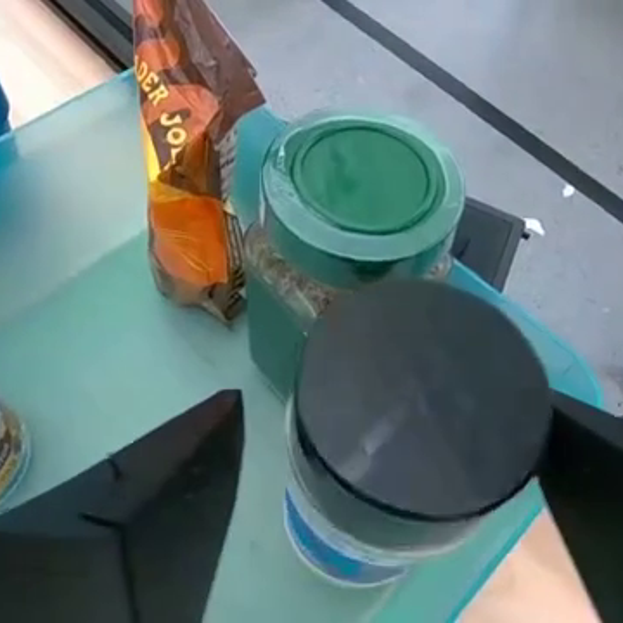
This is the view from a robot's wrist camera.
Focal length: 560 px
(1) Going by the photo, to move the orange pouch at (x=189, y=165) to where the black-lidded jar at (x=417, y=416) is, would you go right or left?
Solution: Right.
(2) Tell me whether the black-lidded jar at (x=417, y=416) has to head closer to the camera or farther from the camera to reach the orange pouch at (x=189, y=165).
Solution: Farther.
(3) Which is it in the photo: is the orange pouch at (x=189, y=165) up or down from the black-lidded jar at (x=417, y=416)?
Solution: Up.
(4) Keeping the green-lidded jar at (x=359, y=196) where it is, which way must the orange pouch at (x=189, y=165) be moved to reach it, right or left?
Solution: Right.
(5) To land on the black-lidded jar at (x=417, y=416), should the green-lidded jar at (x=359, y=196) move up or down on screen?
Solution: Down.
